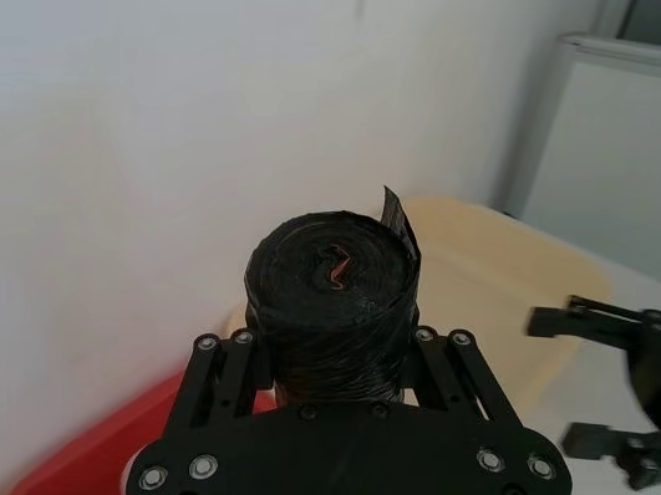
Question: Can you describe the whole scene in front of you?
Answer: My black gripper is around a dark roll of what looks like plastic bags, with a small reddish bit showing at its centre. Behind it are a pale wall, something red at the lower left and a blurry cream-coloured shape. On the right there is a whitish panel and a blurry black object with two arms.

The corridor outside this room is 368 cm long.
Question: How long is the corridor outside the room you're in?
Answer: 368 cm

Question: Estimate the camera's range to the spot at pixel (29, 207). Answer in centimeters.
Answer: 26.8

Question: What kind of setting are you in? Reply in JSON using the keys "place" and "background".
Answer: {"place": "indoors", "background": "plain pale wall"}

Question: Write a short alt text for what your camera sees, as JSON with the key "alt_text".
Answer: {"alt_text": "A black roll of thin plastic held between the jaws of a black gripper, with a pale wall behind it"}

Question: What's the depth of the roll near (332, 284) in this frame (centimeters)?
Answer: 14.9

Question: What depth would a depth sensor at the camera report for the spot at pixel (66, 236) (centimeters)?
Answer: 29.4

Question: How far apart, point to point, are the spot at pixel (29, 207) and the roll near (332, 284) (centimeters)?
Answer: 21.0

